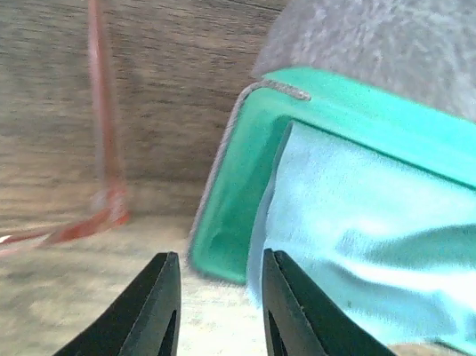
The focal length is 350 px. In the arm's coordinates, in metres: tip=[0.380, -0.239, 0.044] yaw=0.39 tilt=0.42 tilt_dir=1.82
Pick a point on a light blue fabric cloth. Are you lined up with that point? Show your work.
Light blue fabric cloth: pixel (395, 240)
Where the gripper would land: (218, 250)
Error right in the picture ≈ 0.063 m
Error up in the picture ≈ 0.000 m
Picture right, in the arm's axes = (cos(yaw), sin(yaw)) = (cos(0.39), sin(0.39)) = (0.925, 0.380)
Picture up, in the arm's axes = (-sin(yaw), cos(yaw)) = (-0.380, 0.925)
Move = error right × picture right + error up × picture up = 0.063 × (0.925, 0.380) + 0.000 × (-0.380, 0.925) = (0.058, 0.024) m
Goal = tip + move = (0.380, -0.239) + (0.058, 0.024) = (0.438, -0.215) m
Distance to move = √(0.058² + 0.024²) = 0.063 m
Lined up (within 0.02 m)? 0.063 ≥ 0.02, so no
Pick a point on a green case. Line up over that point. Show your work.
Green case: pixel (229, 192)
Where the gripper would land: (218, 250)
Error right in the picture ≈ 0.004 m
Error up in the picture ≈ 0.019 m
Picture right, in the arm's axes = (cos(yaw), sin(yaw)) = (cos(0.39), sin(0.39)) = (0.925, 0.380)
Picture up, in the arm's axes = (-sin(yaw), cos(yaw)) = (-0.380, 0.925)
Move = error right × picture right + error up × picture up = 0.004 × (0.925, 0.380) + 0.019 × (-0.380, 0.925) = (-0.004, 0.019) m
Goal = tip + move = (0.380, -0.239) + (-0.004, 0.019) = (0.376, -0.220) m
Distance to move = √((-0.004)² + 0.019²) = 0.019 m
Lined up before the move (within 0.02 m)? 0.019 < 0.02, so yes
